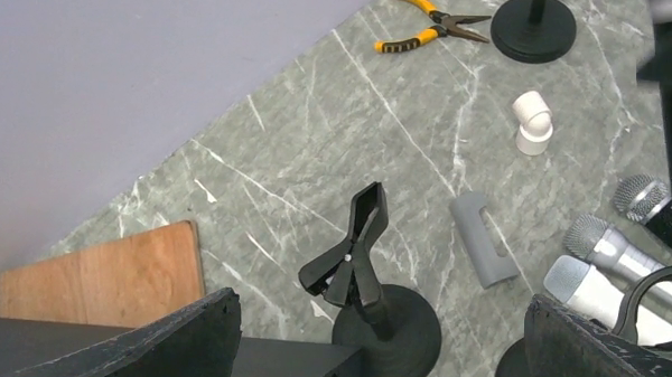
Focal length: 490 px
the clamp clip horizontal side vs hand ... Left
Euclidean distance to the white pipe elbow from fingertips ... 0.44 m
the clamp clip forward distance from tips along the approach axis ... 0.10 m
